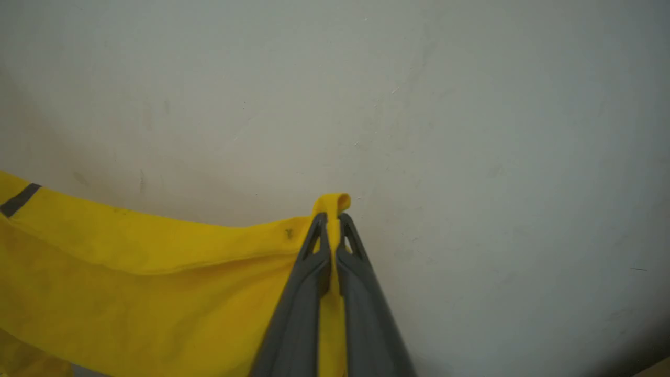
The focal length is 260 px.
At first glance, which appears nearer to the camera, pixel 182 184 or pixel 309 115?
pixel 309 115

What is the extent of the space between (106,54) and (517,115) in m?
0.369

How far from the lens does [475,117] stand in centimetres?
24.1

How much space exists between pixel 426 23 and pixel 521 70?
0.098 metres

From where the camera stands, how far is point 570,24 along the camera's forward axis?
0.200 m

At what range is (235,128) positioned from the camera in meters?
0.235

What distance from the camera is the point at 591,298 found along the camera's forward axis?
0.413 m

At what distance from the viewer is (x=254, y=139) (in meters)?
0.241

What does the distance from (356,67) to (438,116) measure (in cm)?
9.0

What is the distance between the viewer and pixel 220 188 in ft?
0.876

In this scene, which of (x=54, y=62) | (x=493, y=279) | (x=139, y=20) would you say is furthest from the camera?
(x=493, y=279)

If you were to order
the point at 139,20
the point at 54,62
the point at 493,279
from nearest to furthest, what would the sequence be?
the point at 139,20 → the point at 54,62 → the point at 493,279

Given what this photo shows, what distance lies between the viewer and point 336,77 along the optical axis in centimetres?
21.8

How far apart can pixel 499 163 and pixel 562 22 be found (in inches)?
5.11

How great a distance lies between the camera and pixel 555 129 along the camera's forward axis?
0.812 feet

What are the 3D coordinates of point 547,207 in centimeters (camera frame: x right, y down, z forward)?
(25.8, 2.6, 30.3)

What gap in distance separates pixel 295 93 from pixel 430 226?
215 millimetres

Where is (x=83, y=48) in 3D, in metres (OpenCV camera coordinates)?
(-0.220, -0.121, 0.216)

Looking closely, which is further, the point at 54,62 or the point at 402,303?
the point at 402,303

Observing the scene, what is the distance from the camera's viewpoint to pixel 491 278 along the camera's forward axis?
0.368 metres

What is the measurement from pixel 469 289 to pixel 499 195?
0.168m

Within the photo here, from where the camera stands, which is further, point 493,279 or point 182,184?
point 493,279

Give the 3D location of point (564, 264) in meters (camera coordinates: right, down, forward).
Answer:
(0.336, 0.114, 0.362)
